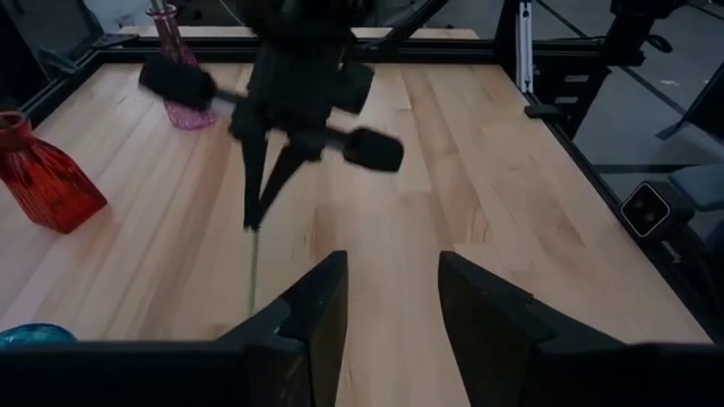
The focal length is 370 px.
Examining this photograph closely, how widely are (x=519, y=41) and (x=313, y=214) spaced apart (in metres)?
0.49

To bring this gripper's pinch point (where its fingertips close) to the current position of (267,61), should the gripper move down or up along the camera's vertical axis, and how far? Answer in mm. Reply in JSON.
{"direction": "up", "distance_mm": 102}

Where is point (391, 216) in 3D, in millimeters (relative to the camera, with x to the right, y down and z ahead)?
(30, 11, 402)

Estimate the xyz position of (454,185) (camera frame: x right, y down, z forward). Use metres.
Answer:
(0.108, -0.025, 0.442)

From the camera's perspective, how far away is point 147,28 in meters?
0.73

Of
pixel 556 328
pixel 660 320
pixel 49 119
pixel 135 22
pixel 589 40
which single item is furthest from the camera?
pixel 135 22

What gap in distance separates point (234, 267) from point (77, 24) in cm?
360.5

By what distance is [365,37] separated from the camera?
2.358 ft

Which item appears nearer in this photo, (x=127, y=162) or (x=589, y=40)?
(x=127, y=162)

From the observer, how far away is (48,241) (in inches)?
14.26

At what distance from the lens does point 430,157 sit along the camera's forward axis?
18.95 inches

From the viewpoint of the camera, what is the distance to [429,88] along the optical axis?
0.62m

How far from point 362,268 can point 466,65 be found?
0.51 metres

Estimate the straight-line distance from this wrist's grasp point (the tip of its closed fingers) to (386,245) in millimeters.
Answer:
265

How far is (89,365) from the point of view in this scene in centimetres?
3.5

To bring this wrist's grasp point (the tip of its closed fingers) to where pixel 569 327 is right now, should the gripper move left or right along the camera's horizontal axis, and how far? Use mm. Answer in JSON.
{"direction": "right", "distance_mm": 26}

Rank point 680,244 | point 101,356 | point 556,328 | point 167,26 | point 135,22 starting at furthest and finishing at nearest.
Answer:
point 135,22, point 167,26, point 680,244, point 556,328, point 101,356

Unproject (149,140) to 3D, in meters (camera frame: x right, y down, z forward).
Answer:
(-0.287, -0.089, 0.488)

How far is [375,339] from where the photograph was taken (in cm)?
30.2

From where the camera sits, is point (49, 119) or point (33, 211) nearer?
point (33, 211)

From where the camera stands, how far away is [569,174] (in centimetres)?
46.6

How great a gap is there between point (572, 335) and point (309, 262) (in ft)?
1.01

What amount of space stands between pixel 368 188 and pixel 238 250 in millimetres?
162

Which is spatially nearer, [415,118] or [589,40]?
[415,118]

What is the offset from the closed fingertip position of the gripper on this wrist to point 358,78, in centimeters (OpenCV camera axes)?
(-1.4, -9.6, 10.9)

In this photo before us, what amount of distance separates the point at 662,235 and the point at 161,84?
18.22 inches

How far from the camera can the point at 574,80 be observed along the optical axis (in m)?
0.72
